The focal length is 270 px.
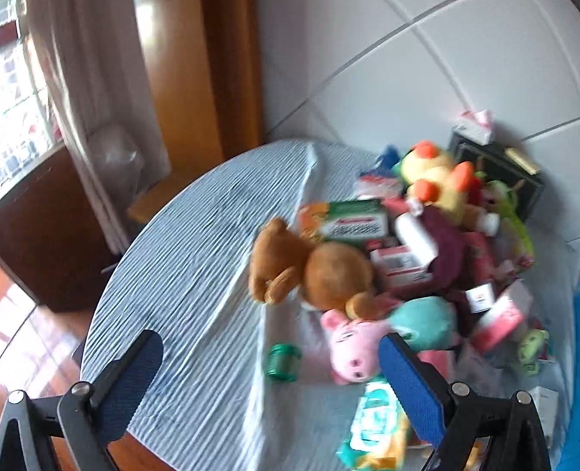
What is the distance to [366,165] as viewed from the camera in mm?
733

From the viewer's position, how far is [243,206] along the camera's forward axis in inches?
23.12

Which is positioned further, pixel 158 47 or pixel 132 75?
pixel 132 75

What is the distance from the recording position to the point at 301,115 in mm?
819

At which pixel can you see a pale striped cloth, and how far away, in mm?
(192, 268), 460 mm

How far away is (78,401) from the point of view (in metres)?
0.048

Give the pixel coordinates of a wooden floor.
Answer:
[3,324]

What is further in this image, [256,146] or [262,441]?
[256,146]

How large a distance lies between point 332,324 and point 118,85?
1477 millimetres

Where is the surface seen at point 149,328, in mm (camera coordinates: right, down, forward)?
(-230, 150, 369)

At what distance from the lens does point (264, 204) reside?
0.593 m

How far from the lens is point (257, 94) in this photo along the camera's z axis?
0.739m

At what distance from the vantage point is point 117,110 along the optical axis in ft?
3.653

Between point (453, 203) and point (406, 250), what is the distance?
118 millimetres

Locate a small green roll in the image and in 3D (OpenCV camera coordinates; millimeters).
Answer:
(283,363), at (-7, 163, 310)

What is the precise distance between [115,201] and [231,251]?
1.095 meters

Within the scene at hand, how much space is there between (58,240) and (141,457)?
125.0 centimetres

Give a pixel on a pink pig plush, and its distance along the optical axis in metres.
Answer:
(351, 345), 0.276 metres

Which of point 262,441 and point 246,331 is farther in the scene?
point 246,331

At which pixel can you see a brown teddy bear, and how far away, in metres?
(308, 268), 0.354 metres

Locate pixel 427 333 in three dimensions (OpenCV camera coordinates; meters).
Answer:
(0.170, 0.114, 0.274)

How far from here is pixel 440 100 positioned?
22.96 inches
